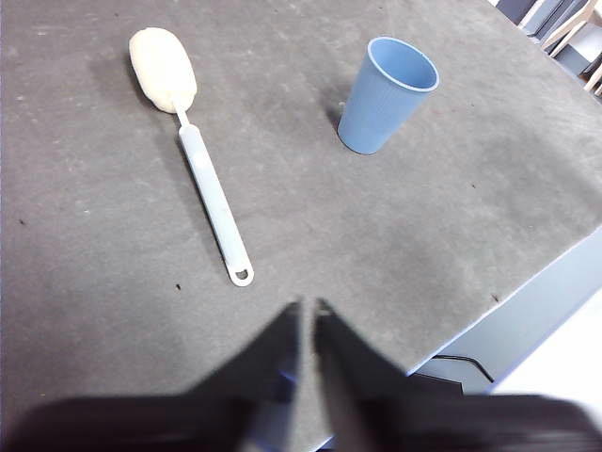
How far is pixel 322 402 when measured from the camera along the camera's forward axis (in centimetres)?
32.2

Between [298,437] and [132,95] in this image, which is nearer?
[298,437]

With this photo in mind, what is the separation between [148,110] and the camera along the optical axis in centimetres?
42.7

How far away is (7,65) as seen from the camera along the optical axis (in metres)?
0.397

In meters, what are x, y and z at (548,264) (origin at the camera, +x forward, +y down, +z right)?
(0.512, 0.045, 0.287)

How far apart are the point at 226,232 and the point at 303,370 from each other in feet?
0.424

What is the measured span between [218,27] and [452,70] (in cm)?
38.6

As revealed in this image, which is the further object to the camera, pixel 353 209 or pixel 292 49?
pixel 292 49

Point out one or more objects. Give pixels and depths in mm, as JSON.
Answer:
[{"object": "brush", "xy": [212, 198], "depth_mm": 376}, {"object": "cup", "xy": [386, 94], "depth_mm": 432}]

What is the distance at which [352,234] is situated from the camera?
1.404 feet

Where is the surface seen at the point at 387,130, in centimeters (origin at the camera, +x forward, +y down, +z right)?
(47.4, -10.7, 8.8)

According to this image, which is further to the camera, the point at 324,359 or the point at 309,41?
the point at 309,41

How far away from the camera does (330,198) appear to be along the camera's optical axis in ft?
1.464

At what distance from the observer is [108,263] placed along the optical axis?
325 mm

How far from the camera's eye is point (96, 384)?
10.95 inches

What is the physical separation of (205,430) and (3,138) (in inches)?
15.58

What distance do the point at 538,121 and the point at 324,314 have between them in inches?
28.73

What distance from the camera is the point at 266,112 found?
0.489 m
